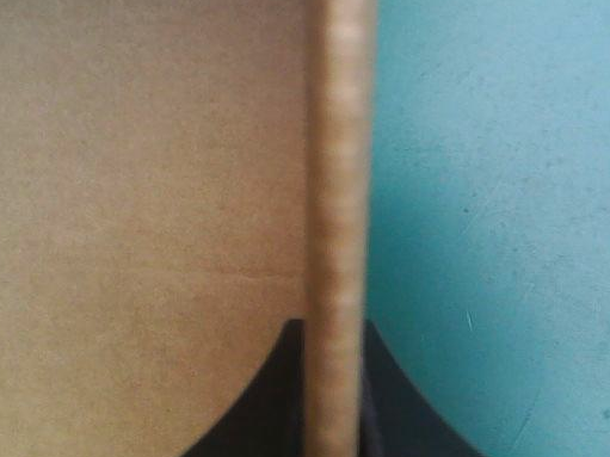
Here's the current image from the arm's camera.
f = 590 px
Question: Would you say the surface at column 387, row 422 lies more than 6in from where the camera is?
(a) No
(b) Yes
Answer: (a) No

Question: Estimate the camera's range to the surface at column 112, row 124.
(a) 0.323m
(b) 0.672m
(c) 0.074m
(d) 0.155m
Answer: (d) 0.155m

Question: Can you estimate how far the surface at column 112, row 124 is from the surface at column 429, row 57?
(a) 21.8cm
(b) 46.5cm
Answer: (a) 21.8cm

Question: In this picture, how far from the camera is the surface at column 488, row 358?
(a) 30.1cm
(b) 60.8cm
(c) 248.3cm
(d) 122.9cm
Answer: (a) 30.1cm

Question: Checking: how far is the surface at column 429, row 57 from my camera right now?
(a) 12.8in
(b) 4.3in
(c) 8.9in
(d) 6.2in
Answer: (a) 12.8in

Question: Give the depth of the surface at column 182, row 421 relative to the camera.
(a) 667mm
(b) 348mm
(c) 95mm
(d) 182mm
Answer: (d) 182mm

